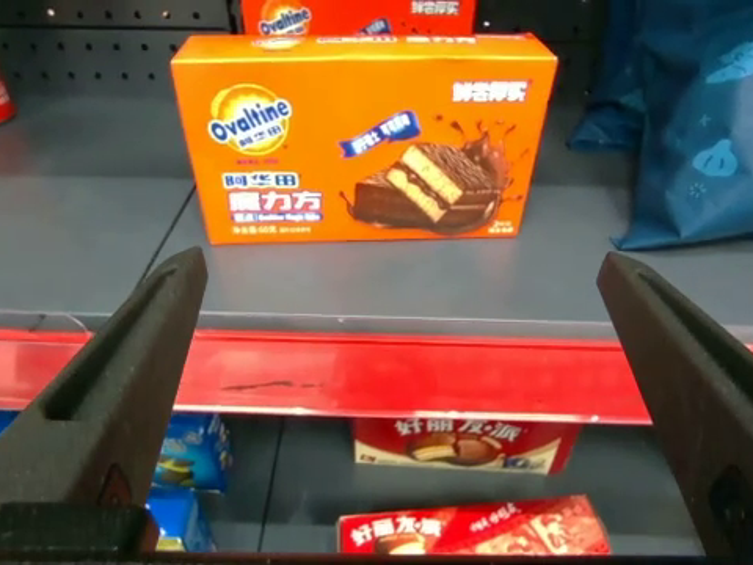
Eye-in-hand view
Suppose you stand behind the camera facing the same way. Which shoulder, right or left, is the red box at x=551, y=526 closer to?
Answer: Right
If a printed copy of the photo were rotated by 180 degrees twice, where would the red box at x=551, y=526 be, left or right?
Answer: Right
